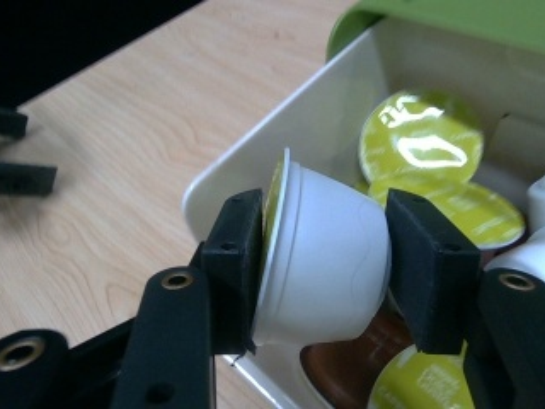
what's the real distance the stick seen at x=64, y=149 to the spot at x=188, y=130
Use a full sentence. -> No stick in view, so I can't say.
Camera-to-spot at x=58, y=271 range? Use a full sentence. -> The spot at x=58, y=271 lies at roughly 24.3 cm from the camera.
